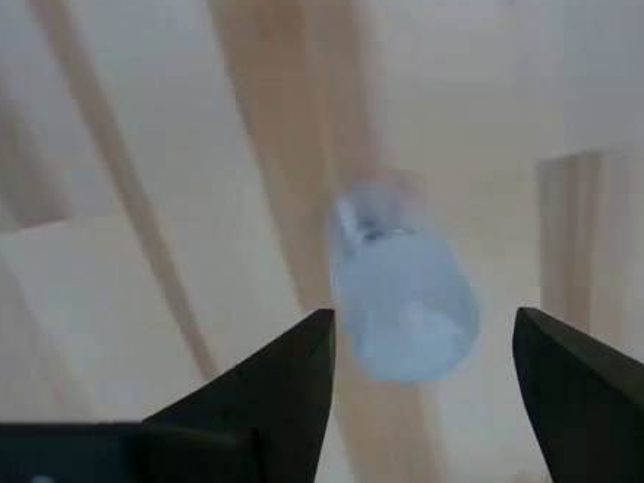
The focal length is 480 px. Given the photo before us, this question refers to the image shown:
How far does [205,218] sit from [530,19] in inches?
4.55

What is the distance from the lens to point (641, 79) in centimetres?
13.8

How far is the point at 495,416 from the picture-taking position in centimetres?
20.0

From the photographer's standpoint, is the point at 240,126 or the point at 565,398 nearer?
the point at 565,398

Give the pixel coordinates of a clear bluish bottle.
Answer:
(404, 284)

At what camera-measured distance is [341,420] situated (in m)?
0.198

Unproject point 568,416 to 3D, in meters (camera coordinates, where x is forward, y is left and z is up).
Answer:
(0.075, -0.042, -0.030)

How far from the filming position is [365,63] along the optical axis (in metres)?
0.137

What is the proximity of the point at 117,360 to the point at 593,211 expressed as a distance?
17.9 centimetres

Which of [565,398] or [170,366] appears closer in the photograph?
[565,398]

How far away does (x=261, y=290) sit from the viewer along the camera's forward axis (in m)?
0.169

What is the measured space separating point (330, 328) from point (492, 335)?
0.108 metres

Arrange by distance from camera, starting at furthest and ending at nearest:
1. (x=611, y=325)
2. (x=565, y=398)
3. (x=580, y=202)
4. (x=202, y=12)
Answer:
(x=611, y=325), (x=580, y=202), (x=202, y=12), (x=565, y=398)

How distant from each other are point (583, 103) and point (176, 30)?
0.401 feet

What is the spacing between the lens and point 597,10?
0.130 meters

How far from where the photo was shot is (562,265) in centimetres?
16.7

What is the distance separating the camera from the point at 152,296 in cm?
17.0

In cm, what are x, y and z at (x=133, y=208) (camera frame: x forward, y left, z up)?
(15.6, 5.8, 1.0)
